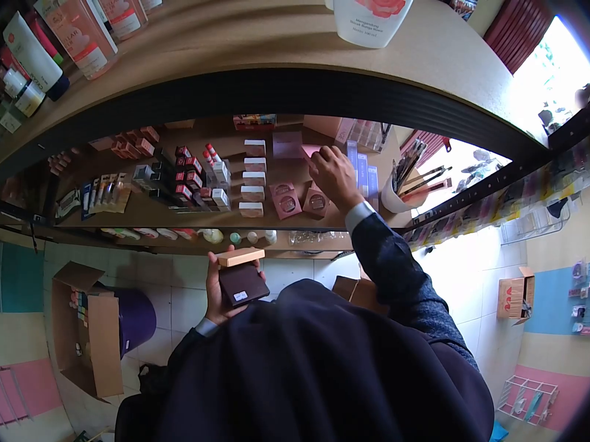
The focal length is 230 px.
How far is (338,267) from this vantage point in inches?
50.75

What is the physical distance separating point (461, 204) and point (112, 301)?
1204 mm

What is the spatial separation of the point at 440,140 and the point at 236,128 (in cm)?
100.6

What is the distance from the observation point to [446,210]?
0.391 m

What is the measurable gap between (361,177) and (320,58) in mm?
459

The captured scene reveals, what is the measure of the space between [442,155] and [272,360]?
119.6 cm

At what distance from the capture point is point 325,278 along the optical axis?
131.2cm

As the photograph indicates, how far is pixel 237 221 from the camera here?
19.72 inches

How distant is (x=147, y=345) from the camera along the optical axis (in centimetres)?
112.5

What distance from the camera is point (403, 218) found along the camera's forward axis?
0.524 m

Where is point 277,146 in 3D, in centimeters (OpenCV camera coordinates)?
(-4.1, -18.6, 54.3)

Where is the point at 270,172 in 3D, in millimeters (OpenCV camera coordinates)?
(-58, -116, 530)

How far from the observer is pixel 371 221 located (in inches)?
15.48

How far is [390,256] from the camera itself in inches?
13.99

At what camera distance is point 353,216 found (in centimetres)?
41.5

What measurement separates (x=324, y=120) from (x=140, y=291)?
152.4 cm

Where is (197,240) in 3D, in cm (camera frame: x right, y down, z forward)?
(-40.6, 8.2, 88.8)
